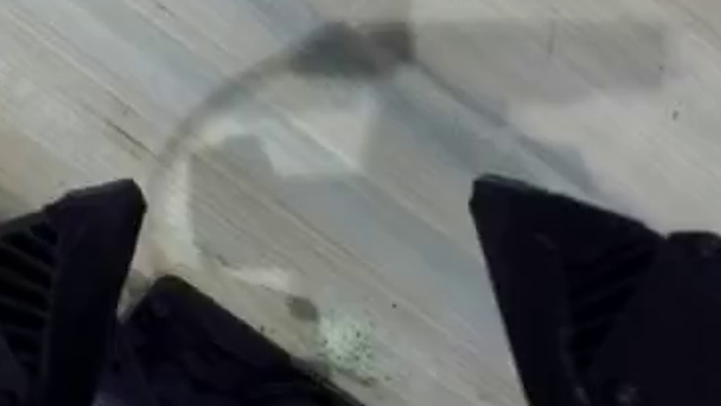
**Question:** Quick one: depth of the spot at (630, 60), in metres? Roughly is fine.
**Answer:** 0.34 m.

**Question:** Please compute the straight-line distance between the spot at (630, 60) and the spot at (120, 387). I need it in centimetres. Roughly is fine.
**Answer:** 29 cm.

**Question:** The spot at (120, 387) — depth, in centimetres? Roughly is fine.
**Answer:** 37 cm.

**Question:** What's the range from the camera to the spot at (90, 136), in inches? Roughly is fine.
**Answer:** 14 in.

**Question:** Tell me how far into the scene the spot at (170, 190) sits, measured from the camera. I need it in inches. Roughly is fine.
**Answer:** 14 in.

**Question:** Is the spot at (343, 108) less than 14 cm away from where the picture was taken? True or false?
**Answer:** False.

